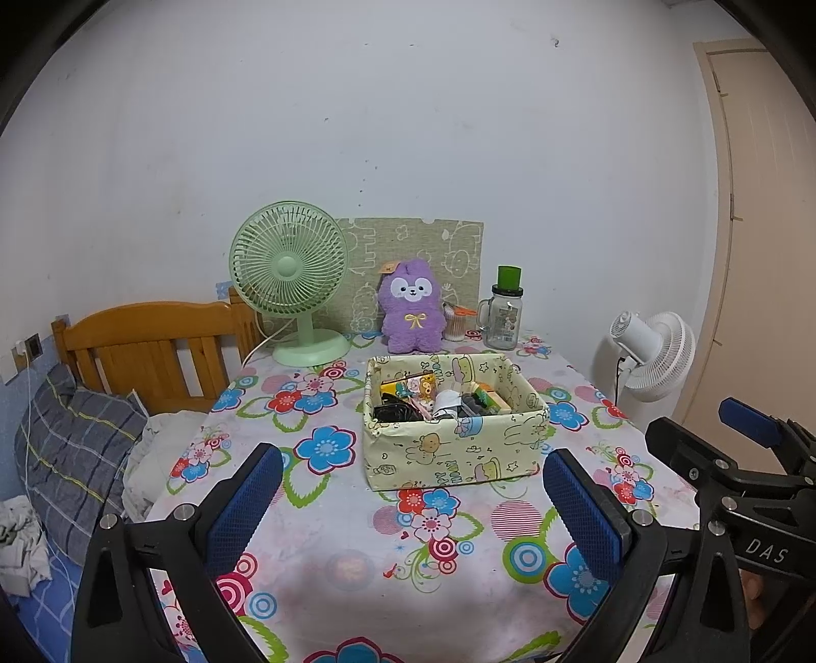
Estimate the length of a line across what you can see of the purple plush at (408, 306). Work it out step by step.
Physical size ≈ 12.5 cm
Edge pixels: (384, 310), (440, 303)
Size in pixels = √((440 − 384)² + (310 − 303)²) = 56 px
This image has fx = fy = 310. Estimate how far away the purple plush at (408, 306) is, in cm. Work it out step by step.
Distance from the camera = focal length × physical size ÷ size in pixels = 310 × 12.5 ÷ 56 = 69.2 cm
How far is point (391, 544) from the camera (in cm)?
26.9
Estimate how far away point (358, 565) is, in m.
0.243
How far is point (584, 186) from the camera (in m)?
0.688
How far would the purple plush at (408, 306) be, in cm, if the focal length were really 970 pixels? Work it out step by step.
Distance from the camera = focal length × physical size ÷ size in pixels = 970 × 12.5 ÷ 56 = 216.5 cm
